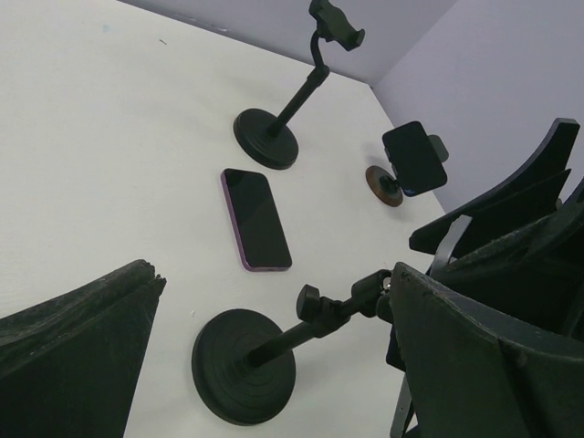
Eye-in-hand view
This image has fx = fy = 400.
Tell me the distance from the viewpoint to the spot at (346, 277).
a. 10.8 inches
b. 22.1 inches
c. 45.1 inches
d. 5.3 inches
b. 22.1 inches

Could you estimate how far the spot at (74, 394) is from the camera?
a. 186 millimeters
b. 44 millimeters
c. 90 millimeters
c. 90 millimeters

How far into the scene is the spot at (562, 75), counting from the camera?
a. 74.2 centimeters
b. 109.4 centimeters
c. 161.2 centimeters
a. 74.2 centimeters

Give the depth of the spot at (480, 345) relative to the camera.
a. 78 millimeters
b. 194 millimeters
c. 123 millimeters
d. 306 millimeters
a. 78 millimeters

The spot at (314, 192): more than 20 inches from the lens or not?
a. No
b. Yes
b. Yes

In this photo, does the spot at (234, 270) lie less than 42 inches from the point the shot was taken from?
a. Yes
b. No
a. Yes

